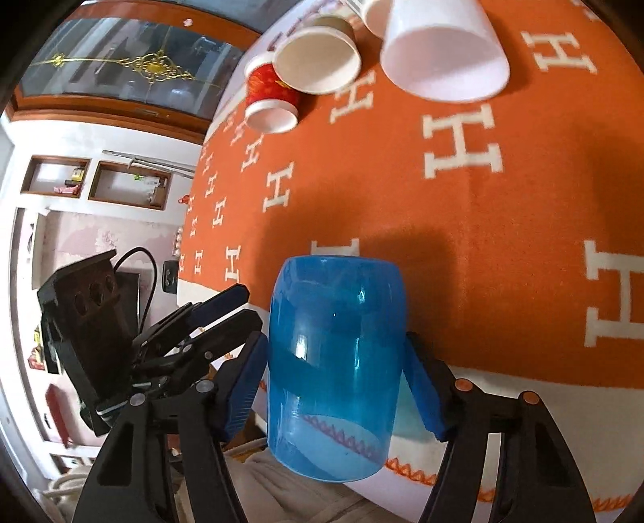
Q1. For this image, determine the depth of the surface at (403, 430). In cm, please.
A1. It's roughly 12.0 cm from the lens.

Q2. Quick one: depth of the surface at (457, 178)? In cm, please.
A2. Roughly 11.2 cm.

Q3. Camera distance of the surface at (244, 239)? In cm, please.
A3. Depth: 27.5 cm.

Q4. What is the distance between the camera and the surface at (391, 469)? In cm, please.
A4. It's 12.0 cm away.

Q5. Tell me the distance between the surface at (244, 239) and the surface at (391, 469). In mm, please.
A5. Around 268 mm.

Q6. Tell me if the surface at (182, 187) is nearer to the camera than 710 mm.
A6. No.

